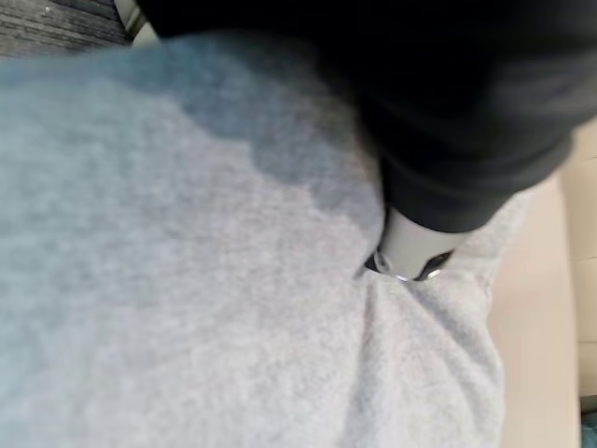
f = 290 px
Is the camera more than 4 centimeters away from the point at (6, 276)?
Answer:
Yes.
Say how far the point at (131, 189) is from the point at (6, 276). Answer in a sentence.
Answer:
The distance from the point at (131, 189) to the point at (6, 276) is 3.1 centimeters.
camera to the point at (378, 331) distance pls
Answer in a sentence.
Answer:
The point at (378, 331) sits 8.9 centimeters from the camera.
